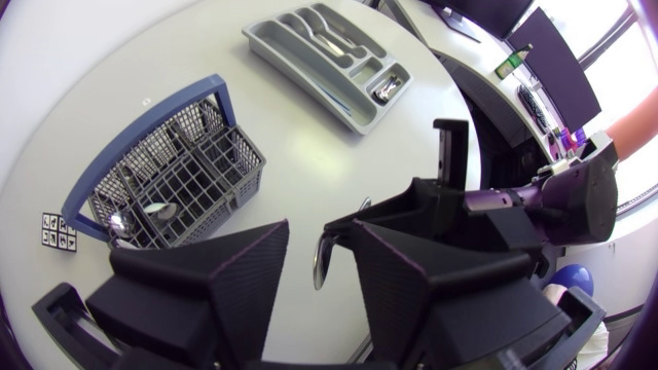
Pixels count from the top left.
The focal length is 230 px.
- Work out whether the point at (492,136) or the point at (150,82) is the more distant one.
[A] the point at (492,136)
[B] the point at (150,82)
- [A] the point at (492,136)
- Where along the depth axis is the point at (183,76), counting from the camera?
[A] 264 mm
[B] 411 mm
[C] 169 mm
- [B] 411 mm
- depth of the point at (172,144)
[A] 53 mm
[B] 243 mm
[C] 114 mm
- [B] 243 mm
